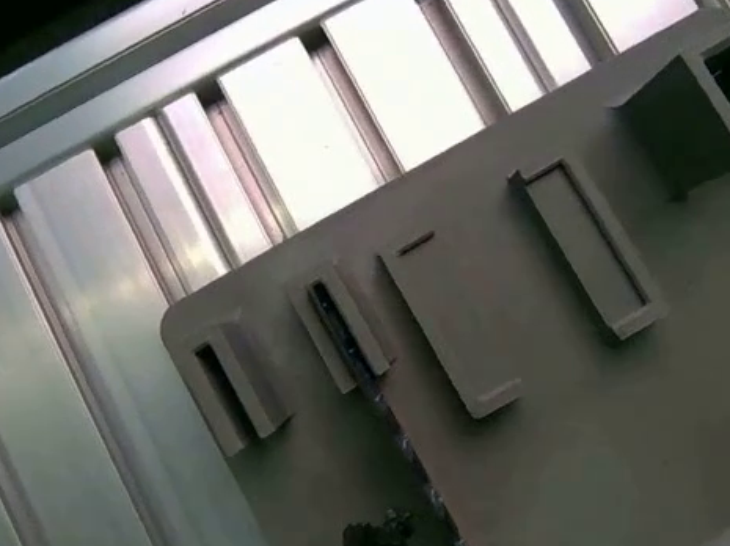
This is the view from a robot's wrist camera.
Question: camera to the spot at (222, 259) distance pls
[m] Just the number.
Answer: 0.203

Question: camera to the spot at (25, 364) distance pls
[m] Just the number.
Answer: 0.200

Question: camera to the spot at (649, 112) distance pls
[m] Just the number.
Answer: 0.185

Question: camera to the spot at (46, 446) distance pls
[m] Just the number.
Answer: 0.197

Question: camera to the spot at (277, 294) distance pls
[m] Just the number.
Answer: 0.196

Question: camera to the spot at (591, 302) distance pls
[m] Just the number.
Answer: 0.185

